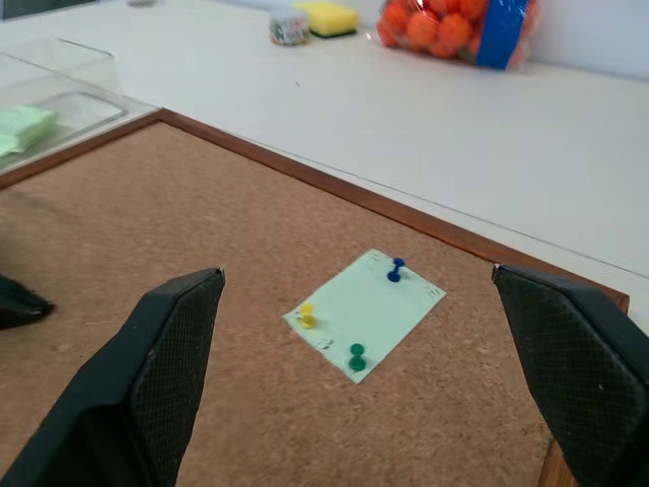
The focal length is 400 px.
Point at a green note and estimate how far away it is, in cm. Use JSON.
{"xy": [362, 312], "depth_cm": 20.3}
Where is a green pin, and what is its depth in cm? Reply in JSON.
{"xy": [358, 358], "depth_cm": 18.2}
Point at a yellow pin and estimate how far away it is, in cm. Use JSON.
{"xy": [306, 317], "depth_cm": 19.9}
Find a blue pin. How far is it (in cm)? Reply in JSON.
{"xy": [394, 270], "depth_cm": 21.9}
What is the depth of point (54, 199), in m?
0.27
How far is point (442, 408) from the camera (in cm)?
16.7
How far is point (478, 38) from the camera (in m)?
0.49
